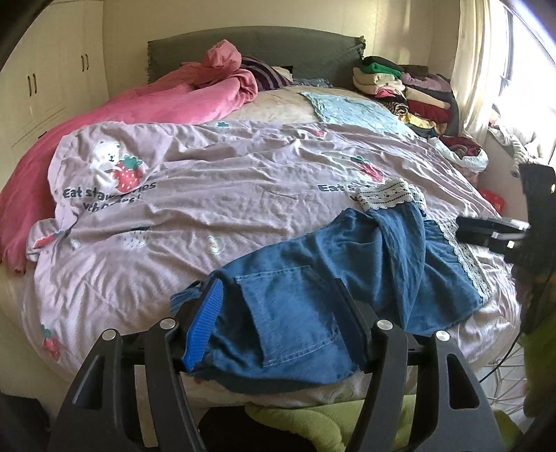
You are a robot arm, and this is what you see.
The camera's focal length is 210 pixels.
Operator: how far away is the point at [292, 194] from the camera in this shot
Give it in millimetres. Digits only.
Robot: 386
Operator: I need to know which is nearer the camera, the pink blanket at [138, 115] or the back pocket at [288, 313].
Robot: back pocket
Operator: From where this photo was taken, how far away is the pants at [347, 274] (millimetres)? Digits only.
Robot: 259
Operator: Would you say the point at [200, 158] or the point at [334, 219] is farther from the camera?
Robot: point at [200, 158]
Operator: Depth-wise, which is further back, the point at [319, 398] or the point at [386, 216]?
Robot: point at [386, 216]
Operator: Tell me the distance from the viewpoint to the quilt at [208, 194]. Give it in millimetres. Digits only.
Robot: 364
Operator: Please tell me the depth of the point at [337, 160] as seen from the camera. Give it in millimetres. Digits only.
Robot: 484
